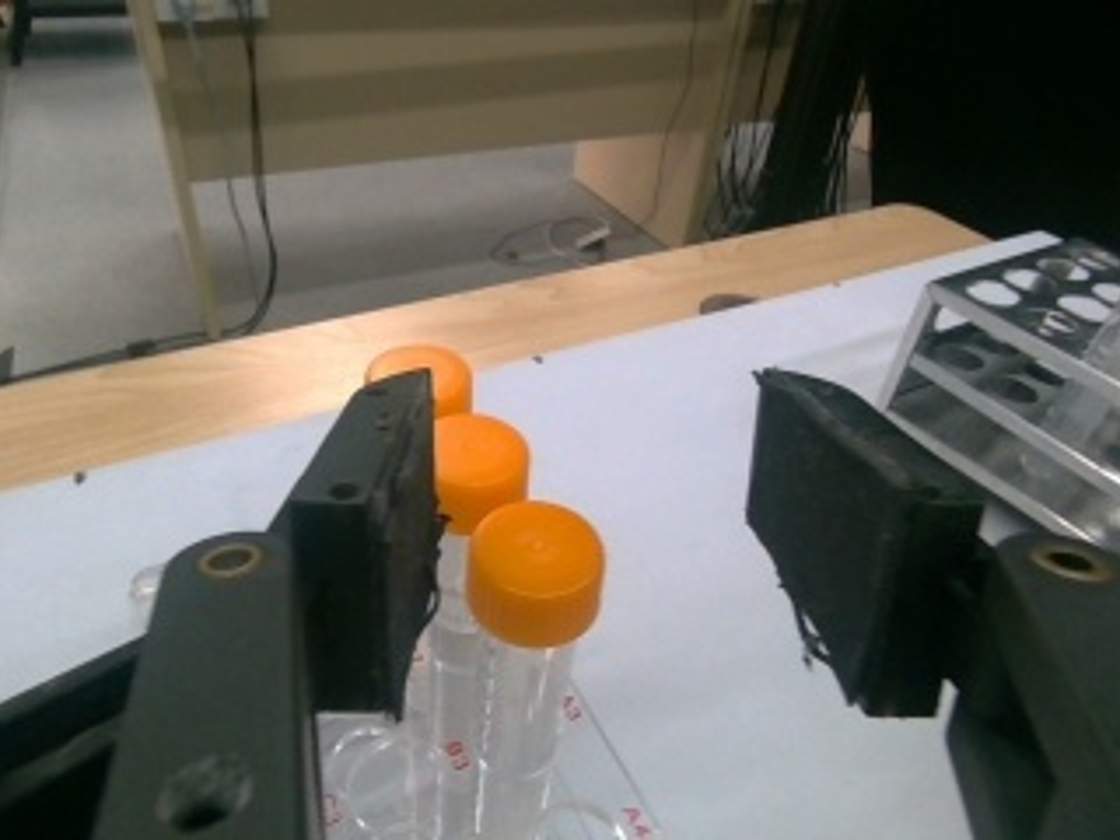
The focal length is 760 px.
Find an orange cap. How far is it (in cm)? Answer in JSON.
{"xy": [537, 568], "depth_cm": 11.2}
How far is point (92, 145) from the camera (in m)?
2.41
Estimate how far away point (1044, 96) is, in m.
1.05
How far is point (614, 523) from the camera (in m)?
0.29
